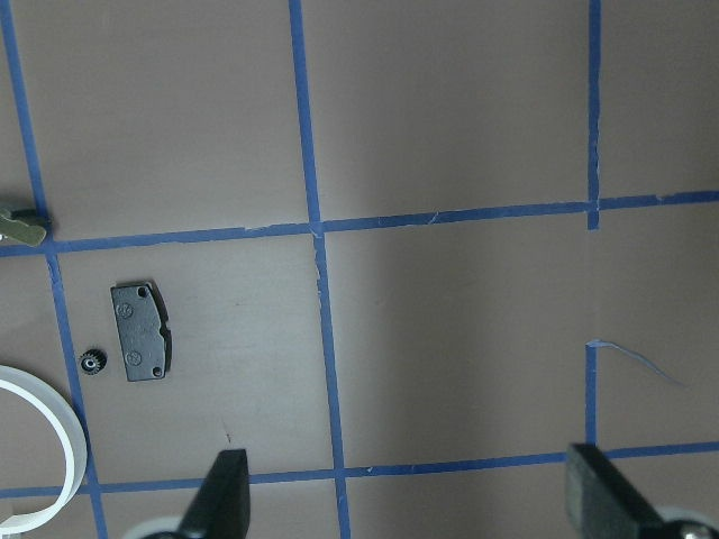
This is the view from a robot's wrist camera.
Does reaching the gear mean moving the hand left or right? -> left
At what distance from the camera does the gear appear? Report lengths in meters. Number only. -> 0.47
